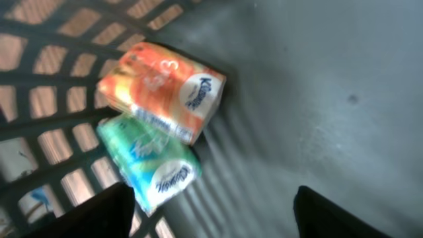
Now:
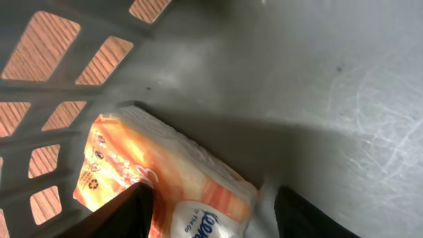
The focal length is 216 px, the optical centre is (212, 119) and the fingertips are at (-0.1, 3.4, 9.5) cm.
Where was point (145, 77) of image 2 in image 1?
[181, 32]
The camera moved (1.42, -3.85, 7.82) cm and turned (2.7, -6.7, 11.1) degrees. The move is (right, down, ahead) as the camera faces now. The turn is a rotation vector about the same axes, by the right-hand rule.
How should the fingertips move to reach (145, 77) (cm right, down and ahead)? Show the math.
Match in image 1: (181, 32)
Lens distortion: small
With the camera's turn undone = (181, 32) rotated by (-2.7, 6.7, -11.1) degrees = (192, 50)
Disparity in x = 192 − 145 = 47 px
Pixels from centre = 192 − 212 = -20 px
Depth = (focal length × move right − pixels from centre × move ahead) ÷ disparity = (216 × 1.42 − (-20) × 7.82) ÷ 47 = (306.72 − (-156.4)) ÷ 47 = 463.12 ÷ 47 = 9.9 cm
Right of the camera = (x − centre x) × depth ÷ focal length = (145 − 212) × 9.9 ÷ 216 = -3.1 cm
Down from the camera = (y − centre y) × depth ÷ focal length = (77 − 119) × 9.9 ÷ 216 = -1.9 cm
Offset = (right, down, depth) − fingertips = (-3.1, -1.9, 9.9) − (-0.1, 3.4, 9.5) = (-3.0, -5.3, 0.4) cm
Between the fingers? no
